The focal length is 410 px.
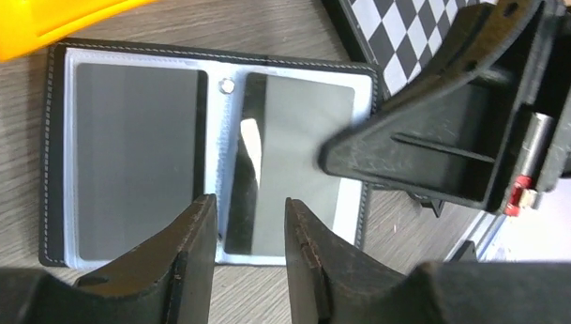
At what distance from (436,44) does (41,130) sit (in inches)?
17.03

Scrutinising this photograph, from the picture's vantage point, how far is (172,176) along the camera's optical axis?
180 millimetres

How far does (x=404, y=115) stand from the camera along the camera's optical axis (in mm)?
194

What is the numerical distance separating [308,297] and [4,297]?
5.9 cm

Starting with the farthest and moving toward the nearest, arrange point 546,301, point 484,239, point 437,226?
point 484,239 → point 437,226 → point 546,301

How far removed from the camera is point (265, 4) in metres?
0.30

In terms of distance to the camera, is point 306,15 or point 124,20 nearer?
point 124,20

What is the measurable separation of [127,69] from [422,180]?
0.15 m

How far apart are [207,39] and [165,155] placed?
0.11m

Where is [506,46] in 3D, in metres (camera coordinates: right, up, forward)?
(0.098, 0.052, 0.186)

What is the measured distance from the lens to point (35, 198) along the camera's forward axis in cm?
18.2

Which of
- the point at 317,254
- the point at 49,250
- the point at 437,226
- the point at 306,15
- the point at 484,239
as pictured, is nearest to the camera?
the point at 317,254

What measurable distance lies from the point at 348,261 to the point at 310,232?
21mm

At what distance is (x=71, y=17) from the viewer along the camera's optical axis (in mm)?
159

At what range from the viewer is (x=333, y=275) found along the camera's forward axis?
7.6cm

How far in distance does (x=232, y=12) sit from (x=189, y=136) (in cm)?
13.1

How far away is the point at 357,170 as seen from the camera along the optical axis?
0.20 meters

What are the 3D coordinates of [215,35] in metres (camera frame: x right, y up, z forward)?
(-0.047, 0.083, 0.263)

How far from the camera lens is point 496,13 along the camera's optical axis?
0.653 ft

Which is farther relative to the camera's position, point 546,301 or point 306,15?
point 306,15

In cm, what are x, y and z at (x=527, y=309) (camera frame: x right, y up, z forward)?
(1.9, -1.2, 3.4)

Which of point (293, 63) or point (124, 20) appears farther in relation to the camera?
point (124, 20)

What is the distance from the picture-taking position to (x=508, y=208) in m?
0.19
